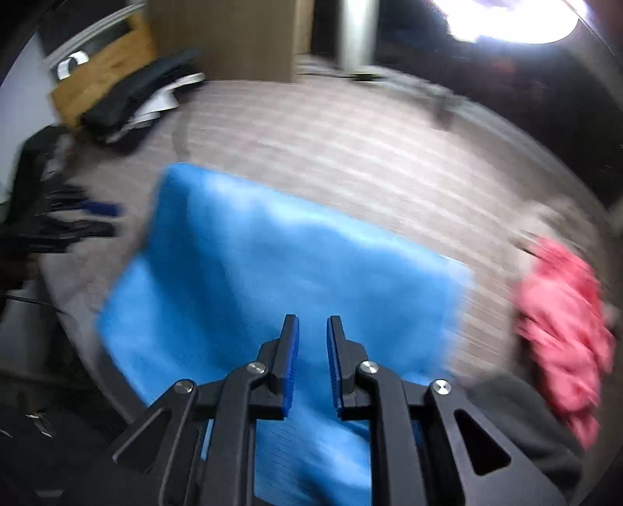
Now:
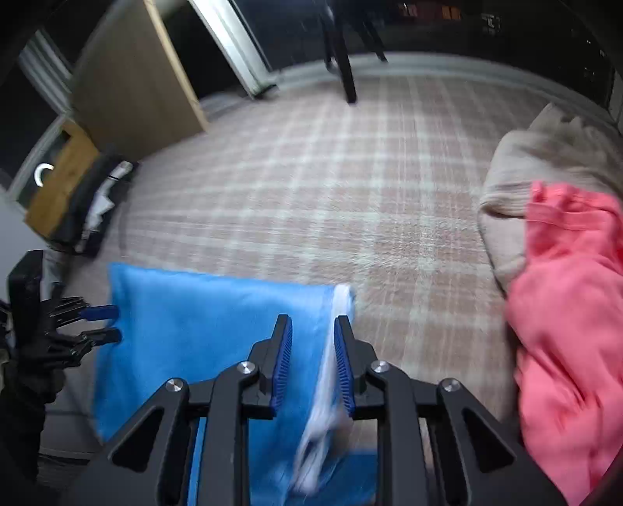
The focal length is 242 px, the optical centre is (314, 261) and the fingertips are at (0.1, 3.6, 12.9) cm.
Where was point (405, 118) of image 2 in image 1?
[475, 159]
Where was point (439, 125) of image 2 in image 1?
[496, 175]
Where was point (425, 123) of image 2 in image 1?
[487, 169]
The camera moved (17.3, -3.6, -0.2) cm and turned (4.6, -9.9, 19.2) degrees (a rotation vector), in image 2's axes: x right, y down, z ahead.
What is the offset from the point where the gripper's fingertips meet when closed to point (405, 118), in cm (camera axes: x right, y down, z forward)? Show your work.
Match in image 1: (475, 159)
Lens distortion: too large to triangulate
Estimated depth ≈ 24.2 cm
Right of the camera ≈ 11.1 cm
Down from the camera ≈ -17.5 cm
From the fingertips = (right, down, depth) − fingertips = (11.1, -17.5, 24.2) − (0.1, 3.6, 12.9) = (11.0, -21.1, 11.3) cm
If I closed now, would that point be between the fingertips? no
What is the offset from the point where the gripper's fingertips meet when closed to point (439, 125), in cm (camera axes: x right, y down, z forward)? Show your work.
Match in image 1: (496, 175)
Lens distortion: too large to triangulate
Estimated depth ≈ 22.1 cm
Right of the camera ≈ 14.6 cm
Down from the camera ≈ -15.9 cm
From the fingertips = (right, down, depth) − fingertips = (14.6, -15.9, 22.1) − (0.1, 3.6, 12.9) = (14.5, -19.5, 9.2) cm
If I closed now, would that point be between the fingertips? no
